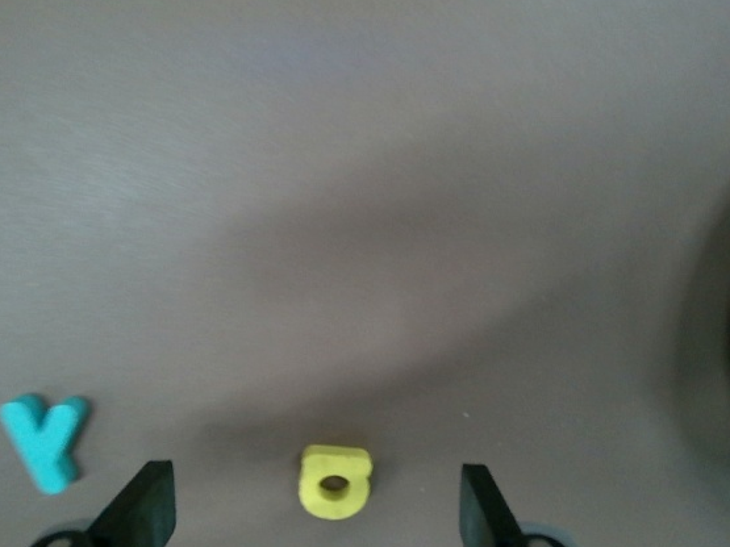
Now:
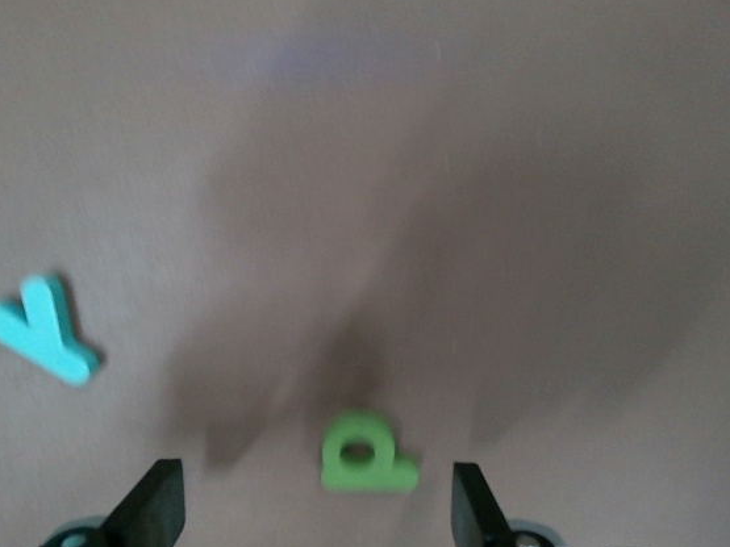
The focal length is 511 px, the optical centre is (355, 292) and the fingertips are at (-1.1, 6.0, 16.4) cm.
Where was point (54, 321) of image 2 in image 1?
[63, 433]
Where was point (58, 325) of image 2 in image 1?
[64, 437]
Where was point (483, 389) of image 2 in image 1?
out of view
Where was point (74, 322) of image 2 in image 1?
[75, 437]
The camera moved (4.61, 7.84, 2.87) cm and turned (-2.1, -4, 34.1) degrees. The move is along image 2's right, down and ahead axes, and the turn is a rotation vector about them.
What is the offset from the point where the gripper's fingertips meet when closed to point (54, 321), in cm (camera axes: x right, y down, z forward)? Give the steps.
Match in image 1: (63, 433)
Lens distortion: small
Corrected for the turn = (63, 433) rotated by (2.1, 4, -34.1) degrees = (227, 533)
Disparity in y = 533 − 321 = 212 px
Pixels from centre = 533 − 292 = 241 px
Depth = (focal length × move down − pixels from centre × move ahead) / disparity = (511 × 7.84 − 241 × 2.87) / 212 = (4006.24 − 691.67) / 212 = 3314.57 / 212 = 15.6 cm
Right of the camera ≈ -9.3 cm
Down from the camera ≈ 0.9 cm
Offset = (right, down, depth) − fingertips = (-9.3, 0.9, 15.6) − (-1.1, 6.0, 16.4) = (-8.2, -5.1, -0.8) cm
Would closing now pinch that exact spot? no
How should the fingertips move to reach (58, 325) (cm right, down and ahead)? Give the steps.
Match in image 1: (64, 437)
Lens distortion: small
Corrected for the turn = (64, 437) rotated by (2.1, 4, -34.1) degrees = (230, 536)
Disparity in y = 536 − 325 = 211 px
Pixels from centre = 536 − 292 = 244 px
Depth = (focal length × move down − pixels from centre × move ahead) / disparity = (511 × 7.84 − 244 × 2.87) / 211 = (4006.24 − 700.28) / 211 = 3305.96 / 211 = 15.7 cm
Right of the camera = (x − centre x) × depth / focal length = (58 − 355) × 15.7 / 511 = -9.1 cm
Down from the camera = (y − centre y) × depth / focal length = (325 − 292) × 15.7 / 511 = 1.0 cm
Offset = (right, down, depth) − fingertips = (-9.1, 1.0, 15.7) − (-1.1, 6.0, 16.4) = (-8.0, -5.0, -0.7) cm
Would closing now pinch that exact spot? no
